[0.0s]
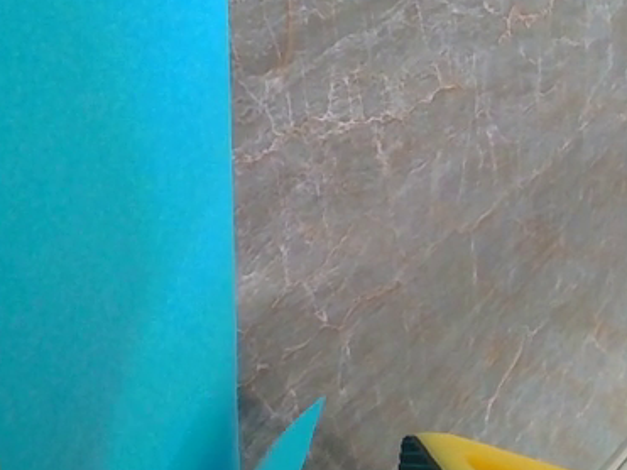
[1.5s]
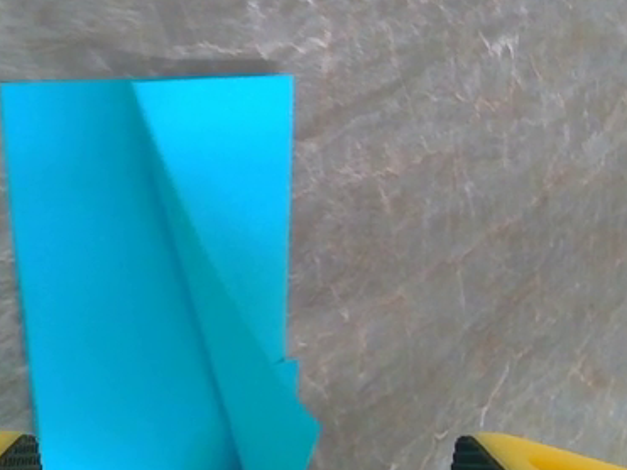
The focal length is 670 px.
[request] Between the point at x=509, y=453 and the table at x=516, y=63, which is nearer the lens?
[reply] point at x=509, y=453
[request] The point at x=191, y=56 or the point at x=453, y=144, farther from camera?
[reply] point at x=453, y=144
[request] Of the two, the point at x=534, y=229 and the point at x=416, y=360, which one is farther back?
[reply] point at x=534, y=229
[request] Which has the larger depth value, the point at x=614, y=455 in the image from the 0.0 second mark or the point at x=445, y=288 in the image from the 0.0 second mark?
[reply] point at x=614, y=455 in the image from the 0.0 second mark
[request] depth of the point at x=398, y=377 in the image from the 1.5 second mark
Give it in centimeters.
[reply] 30.2
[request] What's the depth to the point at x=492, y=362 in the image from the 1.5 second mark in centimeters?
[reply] 36.9
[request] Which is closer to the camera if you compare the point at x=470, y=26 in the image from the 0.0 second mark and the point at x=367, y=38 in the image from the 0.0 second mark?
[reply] point at x=367, y=38 in the image from the 0.0 second mark
